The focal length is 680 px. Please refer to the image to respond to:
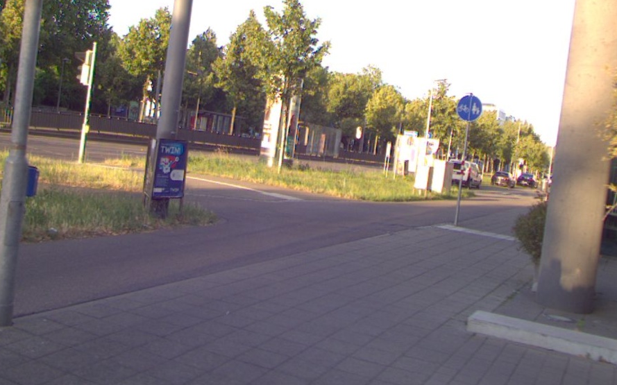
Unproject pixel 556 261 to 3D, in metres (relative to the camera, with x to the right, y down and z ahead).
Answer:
(2.76, 0.73, 7.83)

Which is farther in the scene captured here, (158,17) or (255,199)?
(158,17)

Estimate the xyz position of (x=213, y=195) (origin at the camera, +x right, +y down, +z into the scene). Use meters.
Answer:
(-2.14, 0.06, 15.25)

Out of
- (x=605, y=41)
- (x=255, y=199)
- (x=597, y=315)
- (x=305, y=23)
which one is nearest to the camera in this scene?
(x=605, y=41)

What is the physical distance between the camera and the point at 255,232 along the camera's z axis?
10.9 meters

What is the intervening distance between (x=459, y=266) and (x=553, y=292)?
7.59ft

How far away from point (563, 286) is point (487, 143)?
56.8 meters

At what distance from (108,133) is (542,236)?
31.0 meters

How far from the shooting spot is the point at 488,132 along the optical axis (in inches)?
2762

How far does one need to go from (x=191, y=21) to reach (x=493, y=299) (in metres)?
5.93

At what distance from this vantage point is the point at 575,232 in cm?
769

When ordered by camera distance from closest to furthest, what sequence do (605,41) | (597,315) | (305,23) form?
(605,41)
(597,315)
(305,23)

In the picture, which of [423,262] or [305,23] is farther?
[305,23]

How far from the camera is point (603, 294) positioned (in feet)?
31.4

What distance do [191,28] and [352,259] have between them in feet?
14.1

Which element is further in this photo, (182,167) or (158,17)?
(158,17)

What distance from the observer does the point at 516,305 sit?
304 inches

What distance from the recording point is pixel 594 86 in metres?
7.57

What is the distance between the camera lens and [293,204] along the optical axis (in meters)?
15.8

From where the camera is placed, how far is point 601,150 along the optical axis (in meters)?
7.63

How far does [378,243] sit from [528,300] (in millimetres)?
3303

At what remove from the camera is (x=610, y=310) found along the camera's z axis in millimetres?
8366

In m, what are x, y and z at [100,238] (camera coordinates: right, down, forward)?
(-2.64, 0.56, 8.64)
